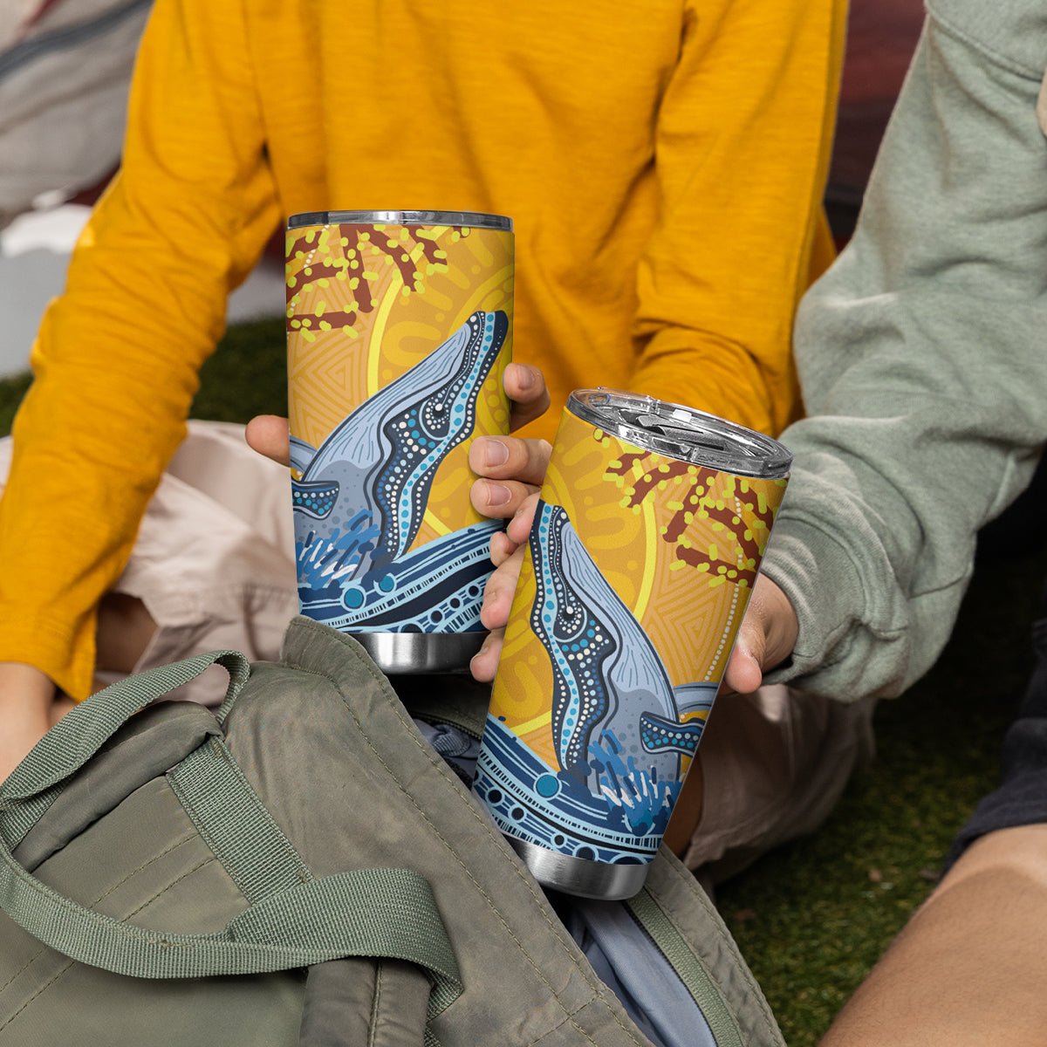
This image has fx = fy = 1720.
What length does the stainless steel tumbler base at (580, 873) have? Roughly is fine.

The physical length of the stainless steel tumbler base at (580, 873) comes to roughly 52 mm.

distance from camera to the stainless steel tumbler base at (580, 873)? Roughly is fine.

The stainless steel tumbler base at (580, 873) has a depth from the camera of 623 mm.

